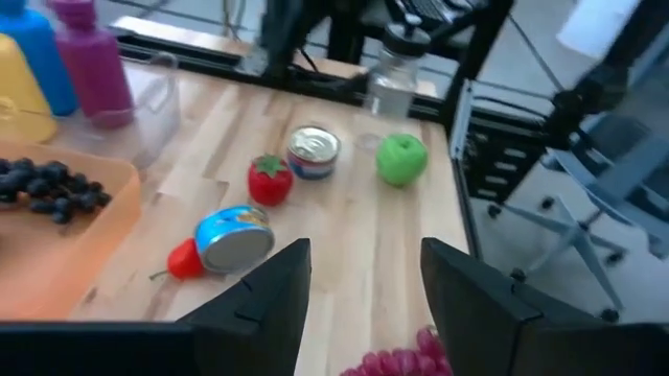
Operator: For reaching the tins seen at (235, 242), does the red tomato seen at (270, 179) go up or down in the picture?
Robot: down
Operator: Is the tins seen at (235, 242) farther right than the robot hand? Answer yes or no.
Robot: no
Operator: To close up the space between the gripper and the red tomato seen at (270, 179), which way should the gripper move sideways?
Robot: left
